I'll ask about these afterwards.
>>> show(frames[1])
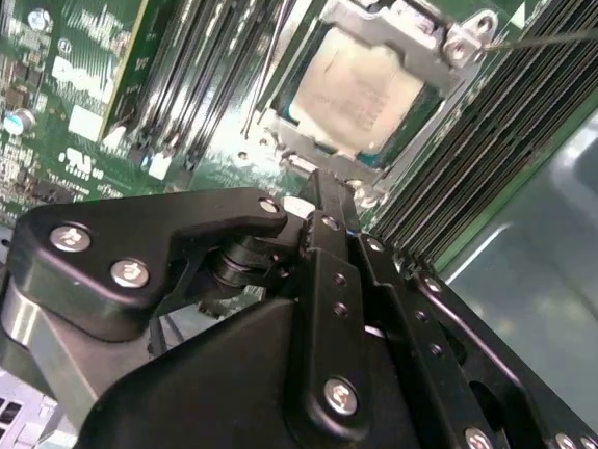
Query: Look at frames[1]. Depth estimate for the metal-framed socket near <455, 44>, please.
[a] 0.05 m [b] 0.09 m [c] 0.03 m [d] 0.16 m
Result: d
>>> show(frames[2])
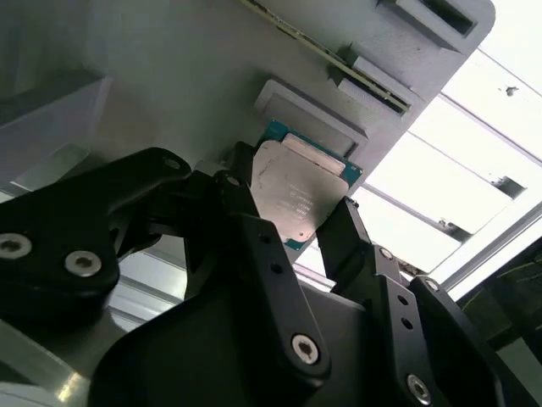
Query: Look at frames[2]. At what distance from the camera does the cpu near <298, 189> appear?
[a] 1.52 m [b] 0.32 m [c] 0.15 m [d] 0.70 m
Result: c
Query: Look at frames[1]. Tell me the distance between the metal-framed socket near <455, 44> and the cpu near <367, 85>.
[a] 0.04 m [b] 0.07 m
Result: a
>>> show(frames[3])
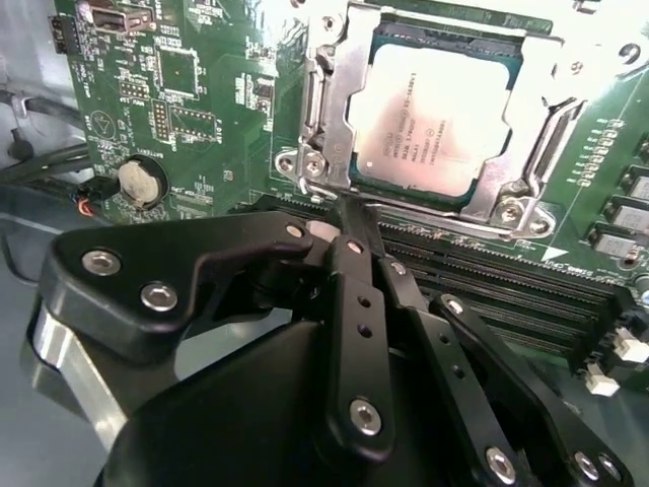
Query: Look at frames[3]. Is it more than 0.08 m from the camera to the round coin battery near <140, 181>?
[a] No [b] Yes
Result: b
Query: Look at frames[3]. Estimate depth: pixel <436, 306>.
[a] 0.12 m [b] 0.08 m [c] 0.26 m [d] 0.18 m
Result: a
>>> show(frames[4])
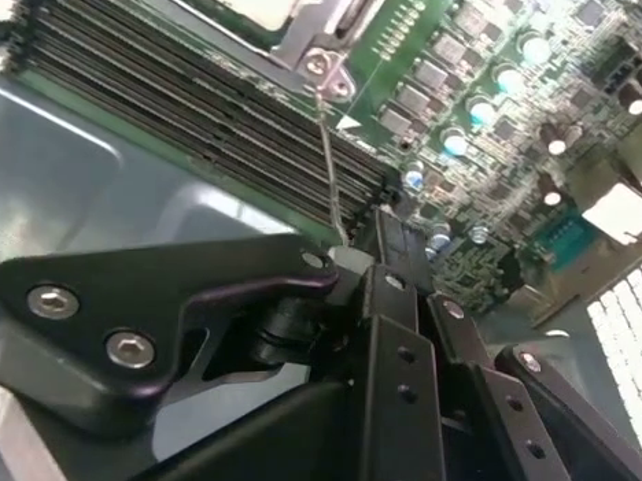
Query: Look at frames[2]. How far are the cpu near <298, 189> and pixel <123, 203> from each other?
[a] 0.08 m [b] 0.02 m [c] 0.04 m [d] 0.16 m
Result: a
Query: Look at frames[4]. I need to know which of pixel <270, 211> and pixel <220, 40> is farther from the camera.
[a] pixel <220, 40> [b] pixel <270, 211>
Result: b
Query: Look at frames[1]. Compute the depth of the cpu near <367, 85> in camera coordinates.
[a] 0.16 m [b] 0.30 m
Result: a
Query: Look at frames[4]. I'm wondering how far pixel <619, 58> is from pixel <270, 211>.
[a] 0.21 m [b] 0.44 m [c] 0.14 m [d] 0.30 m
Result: c
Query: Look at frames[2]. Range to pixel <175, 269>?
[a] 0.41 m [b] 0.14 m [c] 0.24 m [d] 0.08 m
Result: c
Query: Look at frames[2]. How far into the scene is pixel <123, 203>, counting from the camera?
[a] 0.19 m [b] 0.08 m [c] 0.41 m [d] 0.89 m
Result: b
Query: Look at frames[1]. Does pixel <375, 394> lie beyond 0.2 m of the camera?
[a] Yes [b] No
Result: b
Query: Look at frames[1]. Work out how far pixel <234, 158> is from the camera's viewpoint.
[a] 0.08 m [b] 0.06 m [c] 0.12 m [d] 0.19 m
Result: d
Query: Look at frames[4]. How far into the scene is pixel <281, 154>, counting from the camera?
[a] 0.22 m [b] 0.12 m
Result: a
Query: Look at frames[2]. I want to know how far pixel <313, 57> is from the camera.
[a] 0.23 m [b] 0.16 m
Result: b
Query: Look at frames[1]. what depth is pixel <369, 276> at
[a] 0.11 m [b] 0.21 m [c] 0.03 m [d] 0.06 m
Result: a
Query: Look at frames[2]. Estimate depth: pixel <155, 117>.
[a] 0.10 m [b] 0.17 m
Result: b
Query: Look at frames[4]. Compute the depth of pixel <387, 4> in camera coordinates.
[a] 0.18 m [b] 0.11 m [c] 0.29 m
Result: a
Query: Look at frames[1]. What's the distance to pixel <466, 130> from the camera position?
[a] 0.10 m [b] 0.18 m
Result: b
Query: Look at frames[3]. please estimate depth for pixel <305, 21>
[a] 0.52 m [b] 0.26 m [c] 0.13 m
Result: c
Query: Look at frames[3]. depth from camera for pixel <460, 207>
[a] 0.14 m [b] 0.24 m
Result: a
